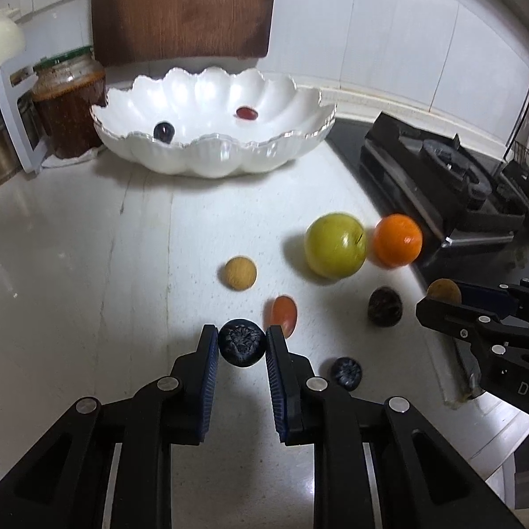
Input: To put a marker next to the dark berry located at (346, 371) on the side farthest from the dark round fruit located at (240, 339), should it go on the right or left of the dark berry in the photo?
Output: right
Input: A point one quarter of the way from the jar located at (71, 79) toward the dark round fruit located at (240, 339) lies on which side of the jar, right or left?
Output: right
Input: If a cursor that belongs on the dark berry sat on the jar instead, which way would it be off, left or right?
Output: left
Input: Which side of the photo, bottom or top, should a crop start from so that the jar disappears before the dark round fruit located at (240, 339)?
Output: top
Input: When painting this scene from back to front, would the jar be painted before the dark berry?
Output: yes
